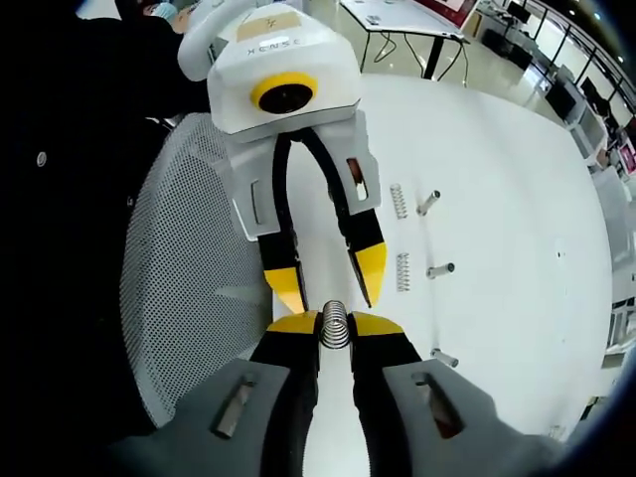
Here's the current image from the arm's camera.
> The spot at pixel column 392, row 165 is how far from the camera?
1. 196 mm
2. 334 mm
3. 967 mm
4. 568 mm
2. 334 mm
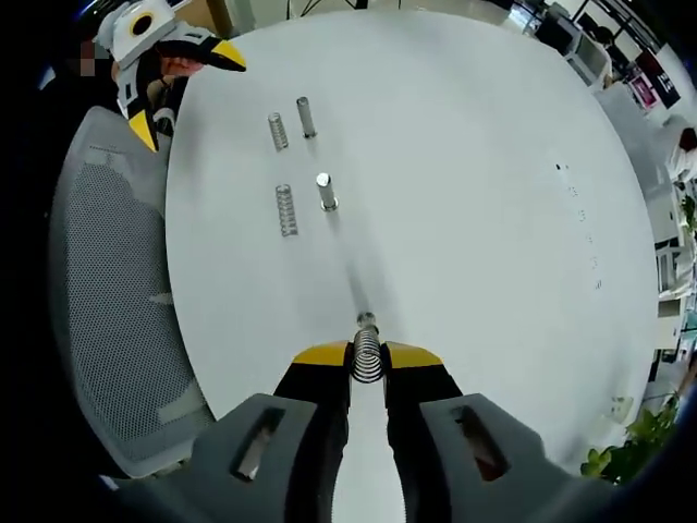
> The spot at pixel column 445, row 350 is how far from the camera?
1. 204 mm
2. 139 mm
1. 204 mm
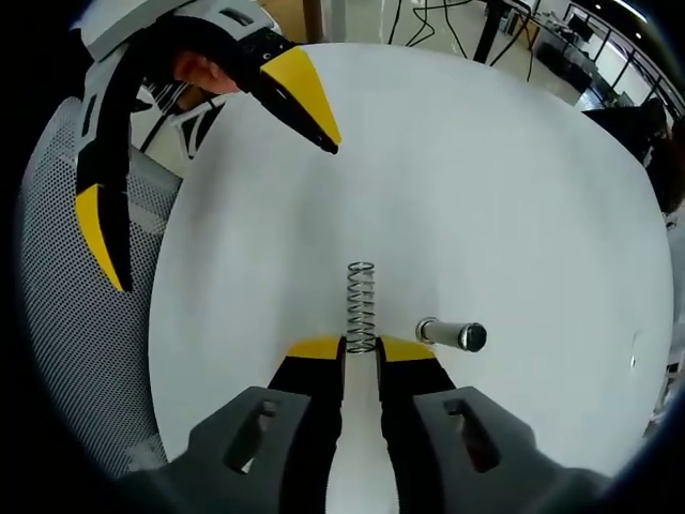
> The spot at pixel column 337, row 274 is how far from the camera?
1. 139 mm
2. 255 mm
1. 139 mm
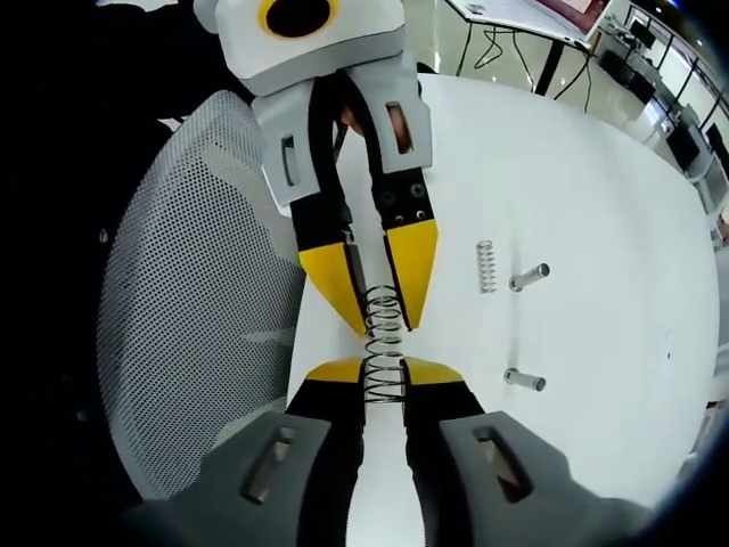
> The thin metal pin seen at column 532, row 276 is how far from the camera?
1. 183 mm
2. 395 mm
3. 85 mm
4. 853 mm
1. 183 mm
